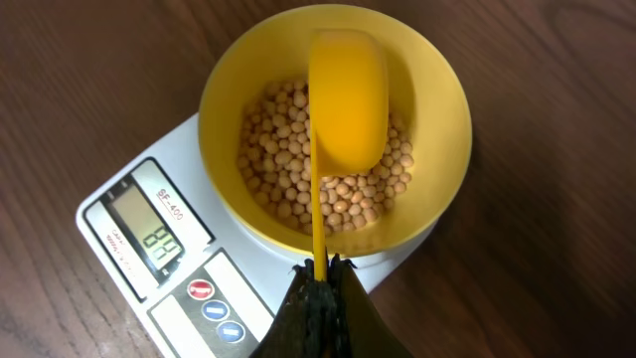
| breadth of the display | 1.7 cm. |
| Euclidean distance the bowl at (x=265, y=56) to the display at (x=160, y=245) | 12.2 cm. |
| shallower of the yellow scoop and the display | The yellow scoop. |
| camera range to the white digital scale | 18.0 cm. |
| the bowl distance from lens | 16.3 cm. |
